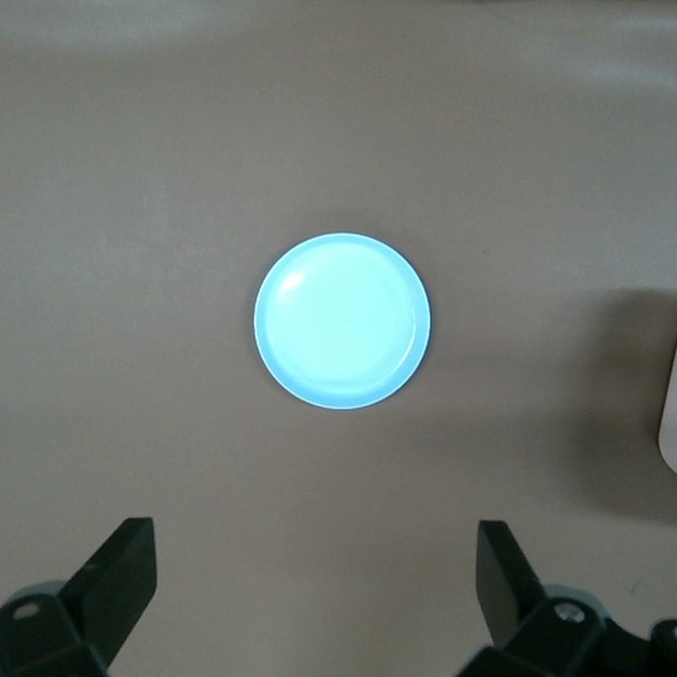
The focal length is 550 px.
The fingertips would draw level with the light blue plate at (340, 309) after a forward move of 433 millimeters.
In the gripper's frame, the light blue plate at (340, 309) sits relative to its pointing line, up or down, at 62 millimeters up.
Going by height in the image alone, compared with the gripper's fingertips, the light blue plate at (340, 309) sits higher.
